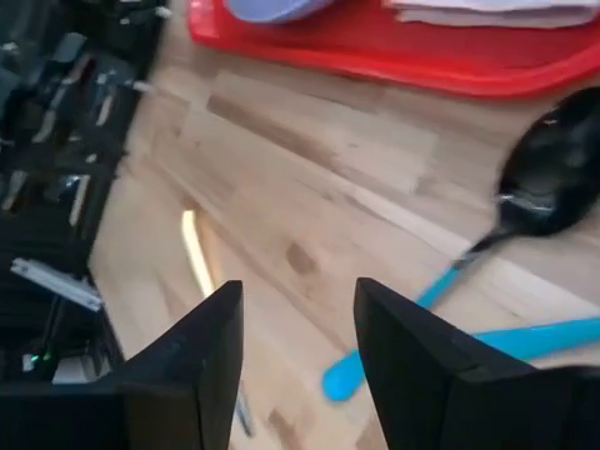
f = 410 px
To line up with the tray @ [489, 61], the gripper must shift right.
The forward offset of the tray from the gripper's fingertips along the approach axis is 123 mm.
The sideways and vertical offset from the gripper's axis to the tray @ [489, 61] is 106 mm to the right and 62 mm up.
